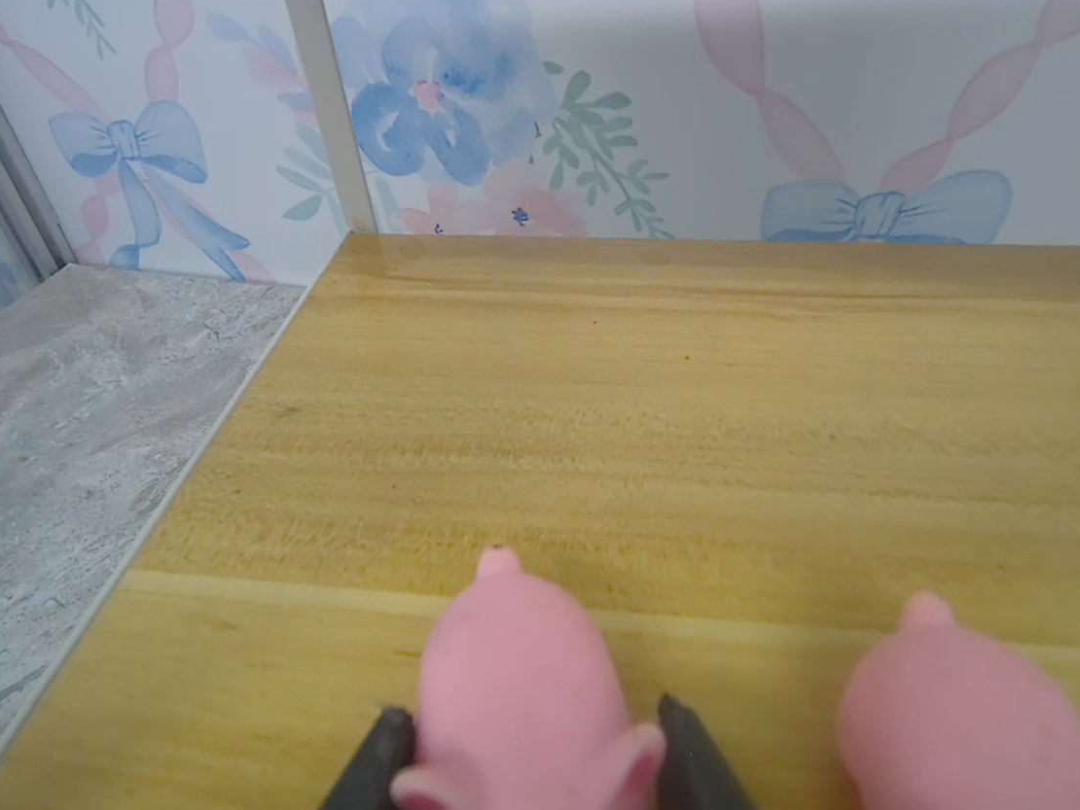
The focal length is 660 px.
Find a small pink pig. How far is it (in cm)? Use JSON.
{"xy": [523, 791], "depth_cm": 7.6}
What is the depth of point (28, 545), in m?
0.352
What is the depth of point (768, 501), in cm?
14.1
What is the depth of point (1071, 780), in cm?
7.7
